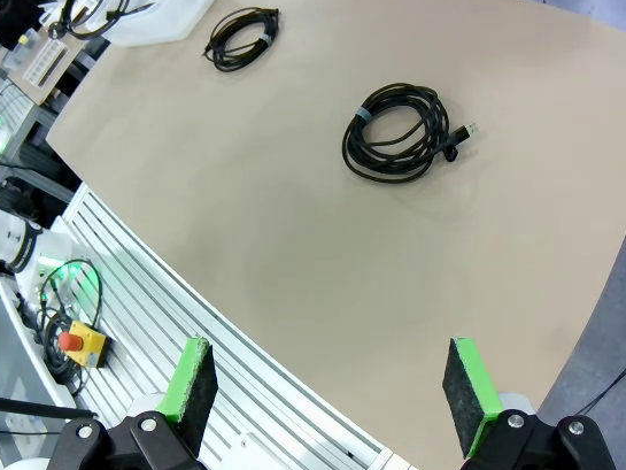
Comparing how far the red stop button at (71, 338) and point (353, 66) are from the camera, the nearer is point (353, 66).
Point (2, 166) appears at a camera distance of 1.526 m.
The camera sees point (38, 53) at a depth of 1.632 m.
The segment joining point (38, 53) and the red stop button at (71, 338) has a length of 1.719 m.
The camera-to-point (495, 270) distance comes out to 0.393 m.
